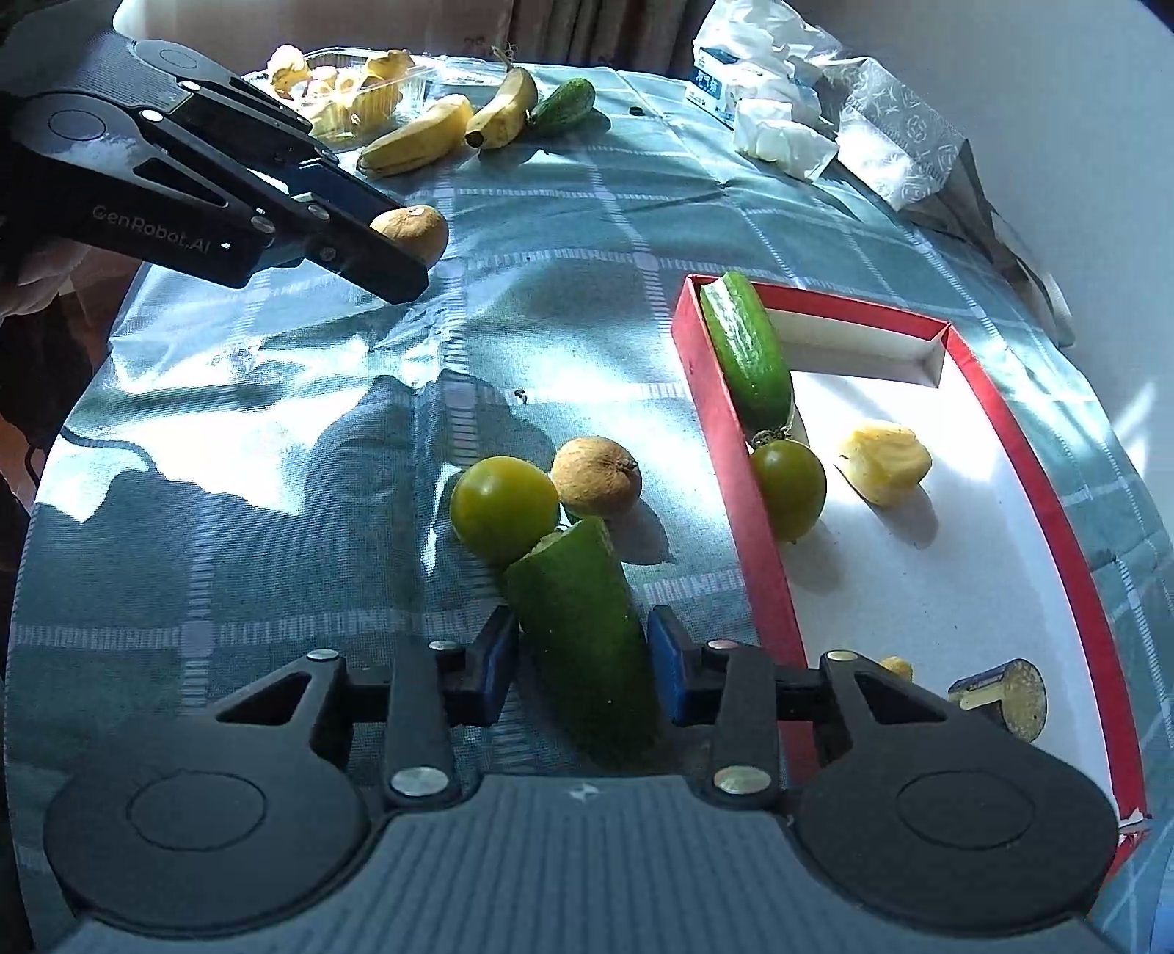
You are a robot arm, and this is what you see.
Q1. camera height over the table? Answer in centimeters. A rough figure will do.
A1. 17 cm.

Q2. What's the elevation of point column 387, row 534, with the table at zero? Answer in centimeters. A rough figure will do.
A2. 0 cm.

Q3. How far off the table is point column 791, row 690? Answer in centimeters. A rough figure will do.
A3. 9 cm.

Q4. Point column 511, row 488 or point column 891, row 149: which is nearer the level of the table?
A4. Point column 511, row 488.

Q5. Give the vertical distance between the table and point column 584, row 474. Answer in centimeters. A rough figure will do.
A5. 2 cm.

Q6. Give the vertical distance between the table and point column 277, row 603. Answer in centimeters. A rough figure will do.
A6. 0 cm.

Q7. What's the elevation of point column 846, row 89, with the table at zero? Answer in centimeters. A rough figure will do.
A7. 9 cm.

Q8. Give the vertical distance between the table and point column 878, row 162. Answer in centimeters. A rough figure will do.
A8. 4 cm.

